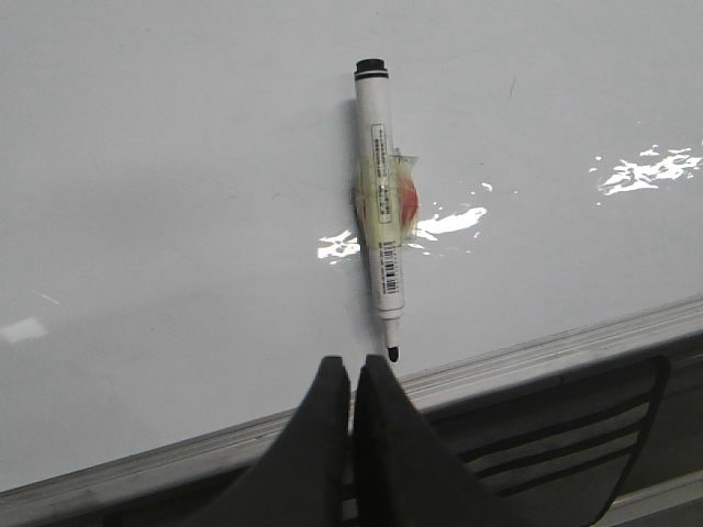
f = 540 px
### Range to the uncapped white marker at (380, 209)?
approximately 0.243 m

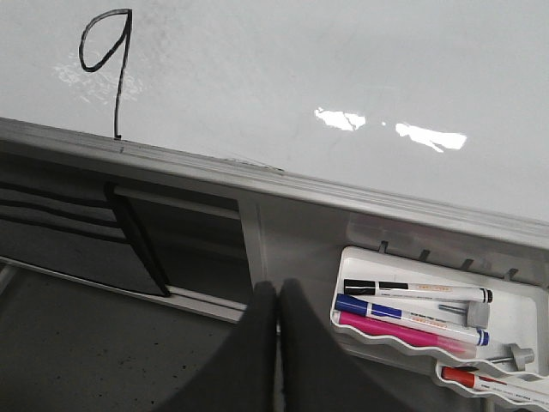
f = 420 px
### Range to the white pen tray at (360, 257)?
approximately 0.431 m

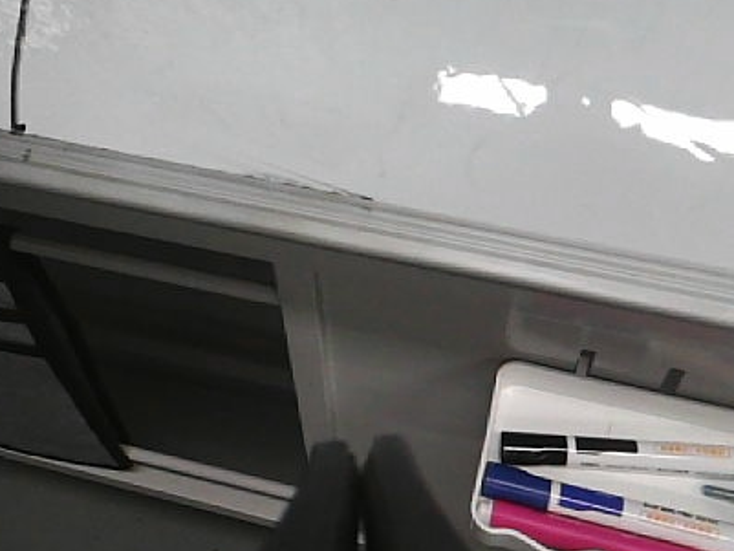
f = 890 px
### Range to the white tray at (537, 392)?
approximately 0.438 m

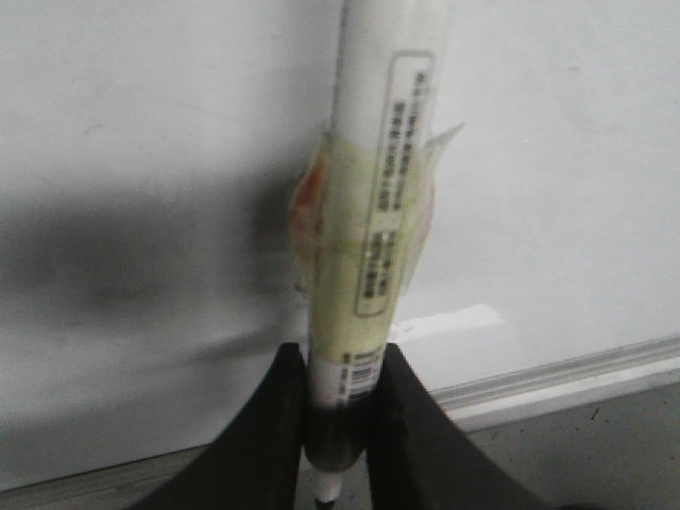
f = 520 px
### Range to the white marker at (377, 181)?
approximately 0.075 m

